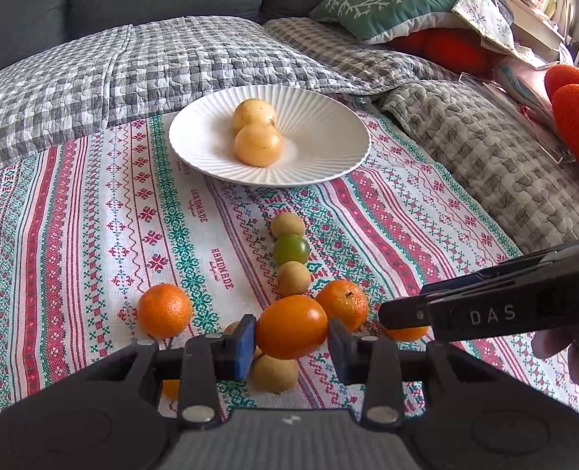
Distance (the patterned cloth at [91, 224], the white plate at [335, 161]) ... 0.24 metres.
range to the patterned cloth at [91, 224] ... 0.25 metres.
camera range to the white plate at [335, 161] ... 0.30 metres.
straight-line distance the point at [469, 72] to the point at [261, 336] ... 0.68 metres.
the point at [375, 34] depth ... 0.48 metres.
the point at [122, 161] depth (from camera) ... 0.31 metres.
